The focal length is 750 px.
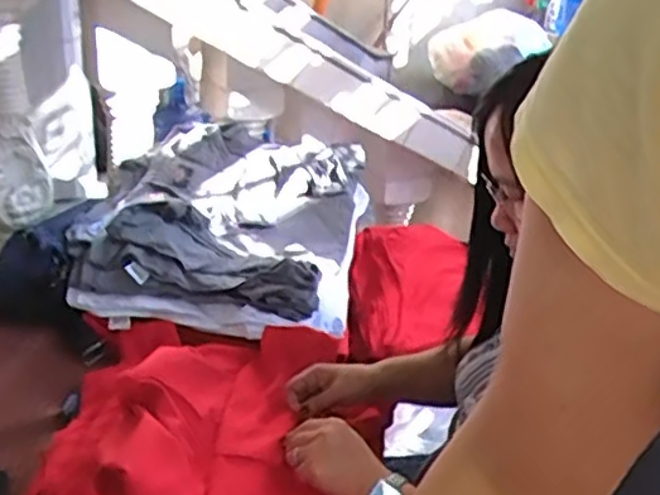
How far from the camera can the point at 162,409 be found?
825 millimetres

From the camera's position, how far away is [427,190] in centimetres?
173.9

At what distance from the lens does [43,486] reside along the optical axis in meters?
0.805

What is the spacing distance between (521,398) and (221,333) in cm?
76.4

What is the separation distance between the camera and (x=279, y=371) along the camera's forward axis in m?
1.000

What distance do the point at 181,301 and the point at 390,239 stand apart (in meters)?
0.499

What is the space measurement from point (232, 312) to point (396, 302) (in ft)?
1.121

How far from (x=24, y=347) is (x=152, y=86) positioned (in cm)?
56.8

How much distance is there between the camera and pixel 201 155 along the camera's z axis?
1.342 m

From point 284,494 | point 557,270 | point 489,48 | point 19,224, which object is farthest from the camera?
point 489,48

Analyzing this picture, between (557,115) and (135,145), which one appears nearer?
(557,115)

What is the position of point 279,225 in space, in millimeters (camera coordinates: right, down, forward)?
(-88, -38, 1307)

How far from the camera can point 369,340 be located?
1.284 m

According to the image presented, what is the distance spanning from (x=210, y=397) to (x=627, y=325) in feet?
2.314

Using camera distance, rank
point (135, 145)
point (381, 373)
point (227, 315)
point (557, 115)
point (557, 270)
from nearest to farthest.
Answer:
point (557, 115)
point (557, 270)
point (381, 373)
point (227, 315)
point (135, 145)

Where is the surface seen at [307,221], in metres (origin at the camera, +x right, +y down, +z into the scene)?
(-0.040, -0.046, 1.324)

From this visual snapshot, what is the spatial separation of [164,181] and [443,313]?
526 millimetres

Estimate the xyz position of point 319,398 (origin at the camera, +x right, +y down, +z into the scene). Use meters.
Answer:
(-0.013, 0.185, 0.922)

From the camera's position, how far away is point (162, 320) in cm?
108.4

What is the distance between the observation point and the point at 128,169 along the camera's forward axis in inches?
53.89

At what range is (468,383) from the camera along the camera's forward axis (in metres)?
0.908

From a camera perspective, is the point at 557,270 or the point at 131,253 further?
the point at 131,253

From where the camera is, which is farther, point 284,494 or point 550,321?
point 284,494
